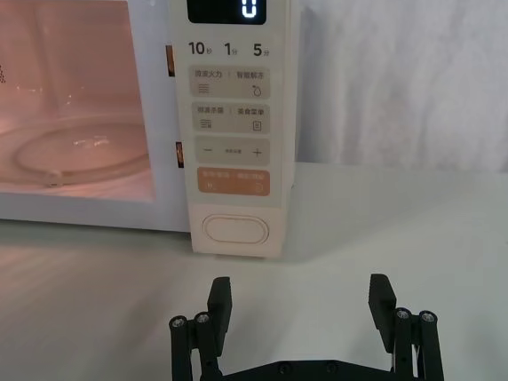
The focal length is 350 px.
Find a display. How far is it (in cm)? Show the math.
Pixel: (214, 3)
Endpoints: (187, 3), (265, 4)
Size in pixels = sqrt((265 - 187)^2 + (4 - 3)^2) = 78 px
True size: about 5.2 cm
Depth = focal length * true size / size in pixels = 350 * 5.2 / 78 = 23.3 cm
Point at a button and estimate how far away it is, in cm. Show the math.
Pixel: (237, 229)
Endpoints: (202, 226), (268, 231)
Size in pixels = sqrt((268 - 202)^2 + (231 - 226)^2) = 66 px
True size: about 5.7 cm
Depth = focal length * true size / size in pixels = 350 * 5.7 / 66 = 30.2 cm
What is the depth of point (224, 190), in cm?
28.6
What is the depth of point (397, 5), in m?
0.520
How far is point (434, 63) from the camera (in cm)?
55.1
